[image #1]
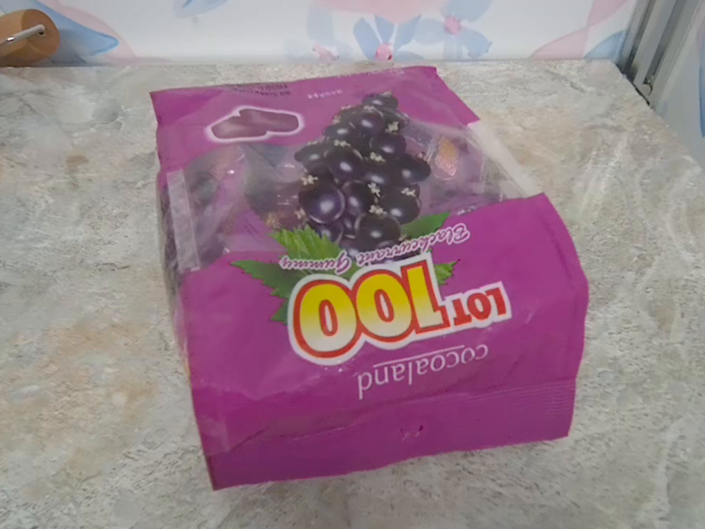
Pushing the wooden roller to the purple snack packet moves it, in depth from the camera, closer
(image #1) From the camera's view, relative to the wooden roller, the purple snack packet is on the right.
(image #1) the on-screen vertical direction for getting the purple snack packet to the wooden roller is up
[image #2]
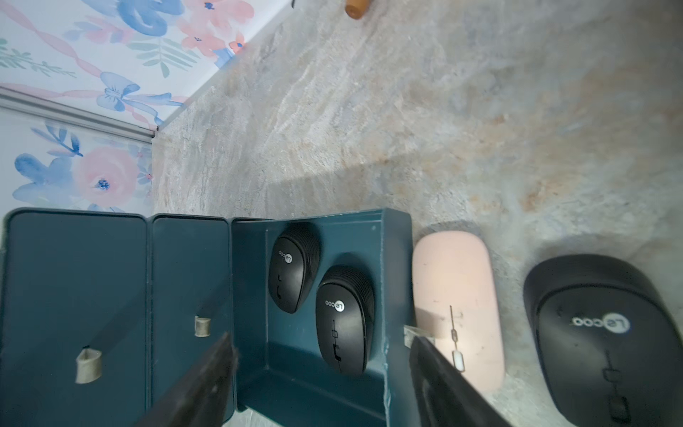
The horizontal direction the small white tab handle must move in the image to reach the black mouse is right.
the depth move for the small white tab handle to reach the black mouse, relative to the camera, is farther
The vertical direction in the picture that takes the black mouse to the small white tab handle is down.
